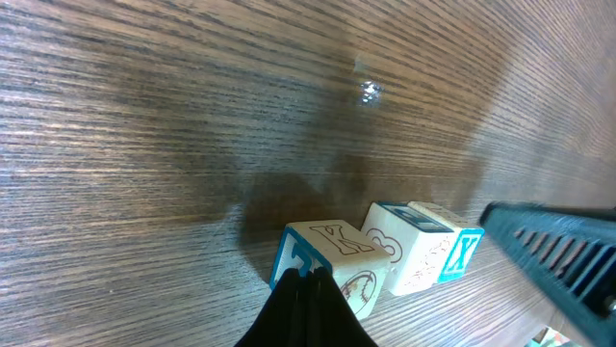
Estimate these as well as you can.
Question: depth of point (239, 134)
Answer: About 0.094 m.

Question: point (41, 141) or point (266, 112) nearer to camera
Answer: Point (41, 141).

Question: What's the camera depth reading for point (212, 111)?
Answer: About 0.087 m.

Question: How far from the camera would you say point (512, 105) is?
Answer: About 0.193 m.

